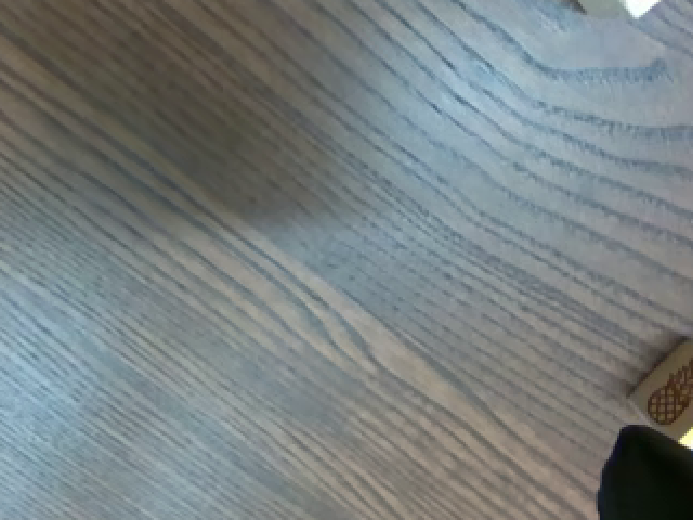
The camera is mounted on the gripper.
> how much further is the spot at (245, 499) than the spot at (449, 122) from the cam
Use mm. Tell me briefly.
Just about 44 mm.
> distance from camera to the spot at (546, 180)? Use mm. Answer in a sentence.
It's about 242 mm away.
> How far is the spot at (568, 490) from where the picture was taken? Use mm. Tell me briefly.
Around 287 mm.
> How far is it from the spot at (3, 347) over to the spot at (416, 347)? Use mm. Tell me briefly.
150 mm or so.
> What's the distance from my viewpoint to the spot at (390, 239)? Use mm. Tell me briefly.
244 mm from the camera.
